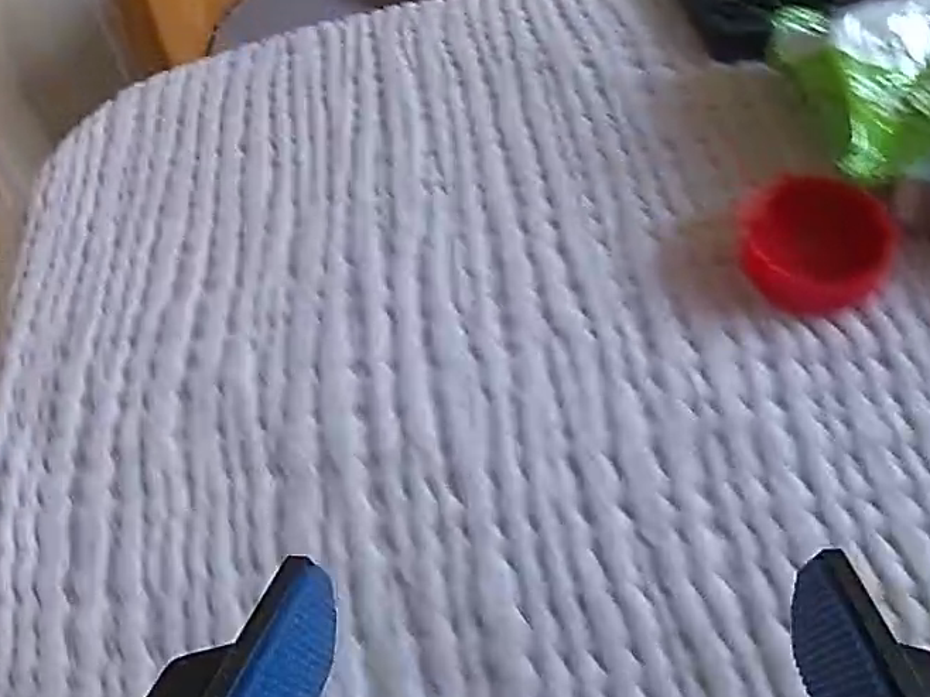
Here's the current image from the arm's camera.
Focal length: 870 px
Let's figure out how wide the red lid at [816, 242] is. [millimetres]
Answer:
Close to 46 mm.
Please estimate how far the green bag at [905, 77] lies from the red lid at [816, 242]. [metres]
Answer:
Just about 0.069 m.
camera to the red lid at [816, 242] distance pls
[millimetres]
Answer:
About 245 mm from the camera.
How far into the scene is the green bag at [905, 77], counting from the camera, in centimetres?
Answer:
25.5 cm, roughly.
